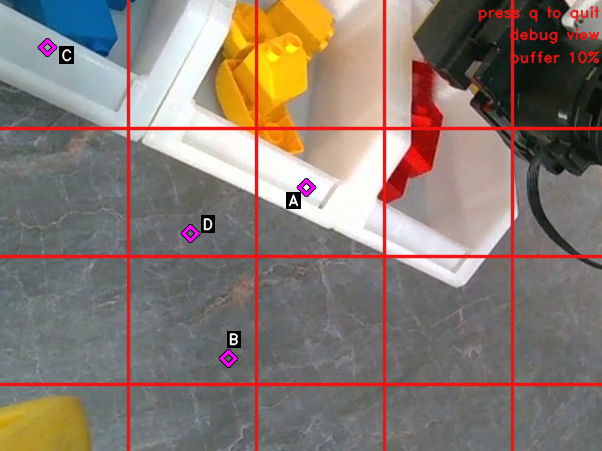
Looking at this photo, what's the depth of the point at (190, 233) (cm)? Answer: 29.5
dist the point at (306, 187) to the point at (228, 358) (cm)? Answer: 10.0
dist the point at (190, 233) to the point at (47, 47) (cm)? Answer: 11.1
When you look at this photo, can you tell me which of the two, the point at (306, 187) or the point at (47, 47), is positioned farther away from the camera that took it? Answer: point at (306, 187)
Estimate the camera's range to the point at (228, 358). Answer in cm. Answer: 28.4
